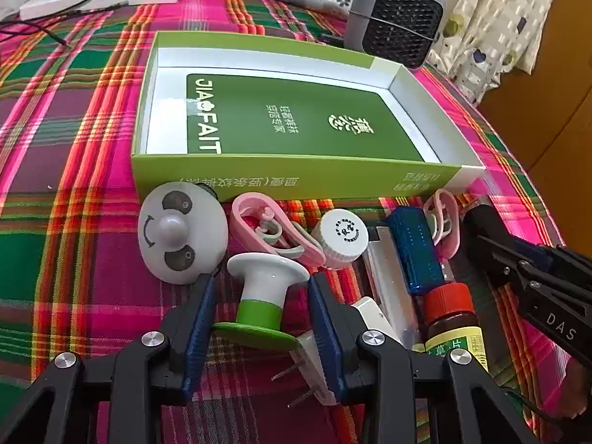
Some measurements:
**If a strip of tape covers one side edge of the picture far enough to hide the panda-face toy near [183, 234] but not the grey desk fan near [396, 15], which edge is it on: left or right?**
Left.

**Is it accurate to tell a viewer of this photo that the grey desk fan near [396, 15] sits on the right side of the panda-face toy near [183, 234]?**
Yes.

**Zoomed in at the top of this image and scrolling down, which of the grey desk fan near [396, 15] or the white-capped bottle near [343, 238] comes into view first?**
The grey desk fan.

